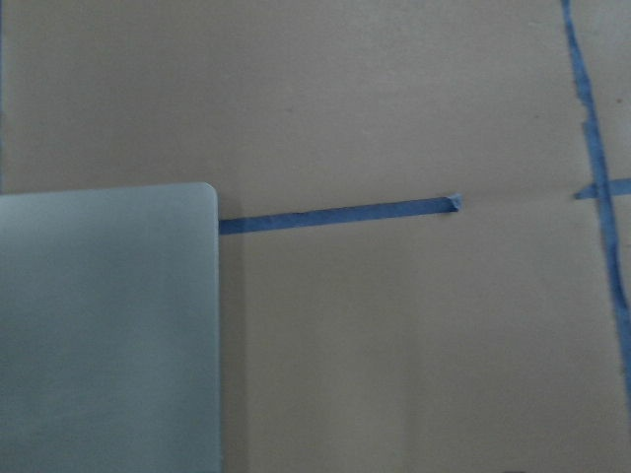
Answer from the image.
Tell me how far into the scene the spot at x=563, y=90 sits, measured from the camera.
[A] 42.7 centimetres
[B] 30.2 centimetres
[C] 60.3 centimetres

[B] 30.2 centimetres

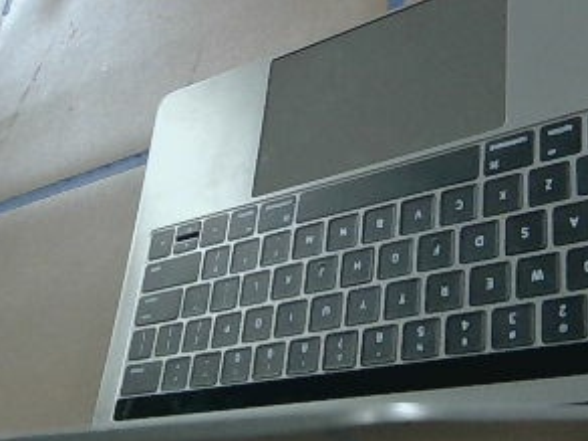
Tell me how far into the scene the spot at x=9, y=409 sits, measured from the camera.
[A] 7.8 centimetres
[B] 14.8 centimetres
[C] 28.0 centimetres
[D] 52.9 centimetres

[D] 52.9 centimetres

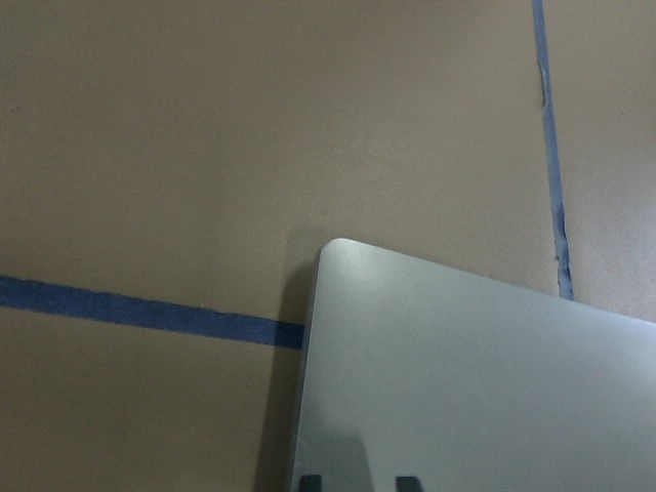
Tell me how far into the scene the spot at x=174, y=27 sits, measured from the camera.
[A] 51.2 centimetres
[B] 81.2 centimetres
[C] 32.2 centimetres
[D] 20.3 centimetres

[D] 20.3 centimetres

